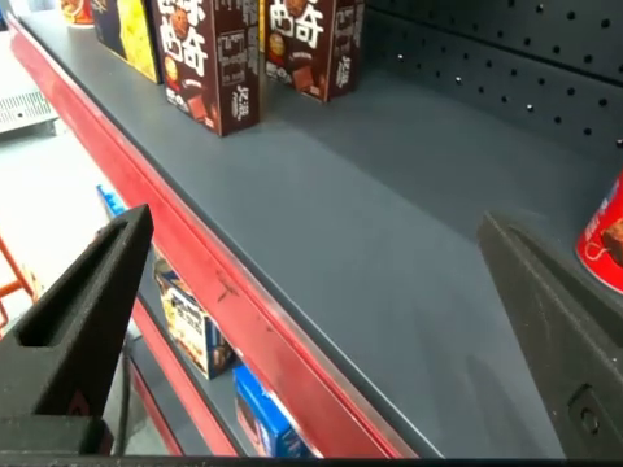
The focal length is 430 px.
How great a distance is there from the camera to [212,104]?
1.222 feet

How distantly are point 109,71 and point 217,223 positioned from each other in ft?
0.962

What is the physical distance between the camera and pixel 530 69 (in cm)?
38.8

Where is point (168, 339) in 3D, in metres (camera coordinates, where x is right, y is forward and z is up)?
(-0.227, 0.658, -0.168)

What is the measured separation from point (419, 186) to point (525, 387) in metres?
0.168

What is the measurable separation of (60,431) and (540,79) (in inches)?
17.37

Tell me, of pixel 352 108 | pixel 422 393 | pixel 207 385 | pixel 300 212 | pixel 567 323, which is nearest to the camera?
pixel 567 323

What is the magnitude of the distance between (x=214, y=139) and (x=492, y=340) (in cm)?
27.3

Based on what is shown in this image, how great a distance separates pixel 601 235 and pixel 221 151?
0.927 ft

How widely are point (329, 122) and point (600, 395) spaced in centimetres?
35.8

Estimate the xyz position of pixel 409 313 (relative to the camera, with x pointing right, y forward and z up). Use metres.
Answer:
(0.058, 0.253, -0.047)

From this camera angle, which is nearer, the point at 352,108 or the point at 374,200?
the point at 374,200

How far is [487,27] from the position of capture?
0.400 metres

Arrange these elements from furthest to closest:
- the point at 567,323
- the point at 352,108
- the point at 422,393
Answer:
the point at 352,108, the point at 422,393, the point at 567,323

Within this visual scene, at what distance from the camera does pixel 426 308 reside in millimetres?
256

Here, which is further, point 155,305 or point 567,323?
point 155,305

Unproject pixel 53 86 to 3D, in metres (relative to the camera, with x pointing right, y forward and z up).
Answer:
(-0.299, 0.471, 0.171)

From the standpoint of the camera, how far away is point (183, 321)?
1.970ft

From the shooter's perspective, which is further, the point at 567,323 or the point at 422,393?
the point at 422,393

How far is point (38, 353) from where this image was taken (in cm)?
7.1

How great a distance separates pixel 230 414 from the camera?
57.1 cm

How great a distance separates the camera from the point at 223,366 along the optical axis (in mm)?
622

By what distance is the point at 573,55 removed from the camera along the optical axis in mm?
361
